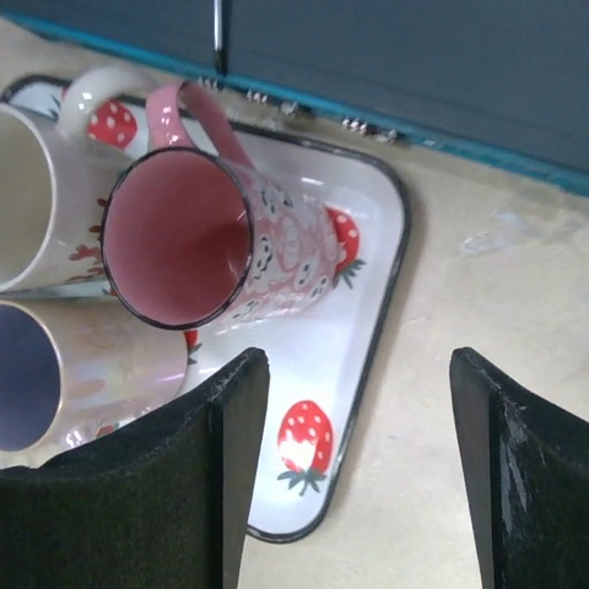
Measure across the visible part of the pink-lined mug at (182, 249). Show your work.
Physical size: about 9.3 cm
Edges: (127, 308), (258, 172)
Size in pixels = sqrt((258 - 127)^2 + (308 - 172)^2) = 189 px
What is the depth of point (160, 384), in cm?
35.8
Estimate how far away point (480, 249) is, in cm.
32.9
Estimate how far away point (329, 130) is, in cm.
35.3
